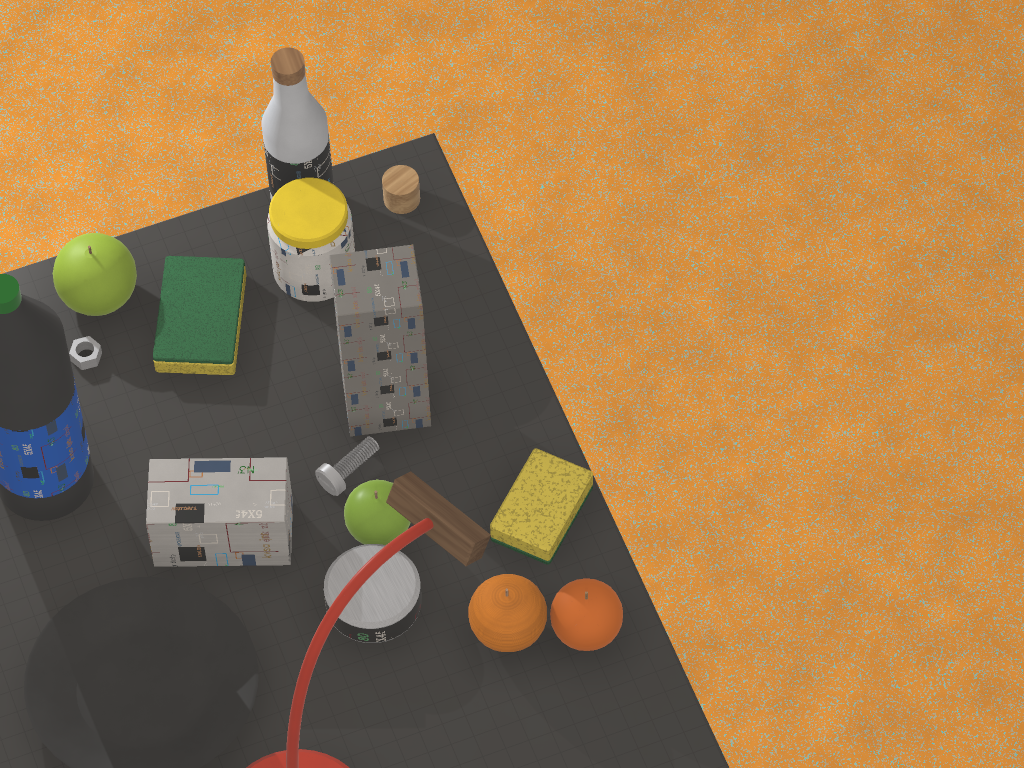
1. Depth-wise, which is further back, the spot at pixel (x=616, y=198) or the jar at (x=308, y=236)?
spot at pixel (x=616, y=198)
2. I'd like the distance from the camera to the nut at (x=85, y=345). (in metres) Digits only.
3.71
3. What distance is the bolt at (x=345, y=467) from the camera at in metres? Digits only.
3.62
4. Which one is closer up, the spot at pixel (x=339, y=152) or the spot at pixel (x=326, y=326)?
spot at pixel (x=326, y=326)
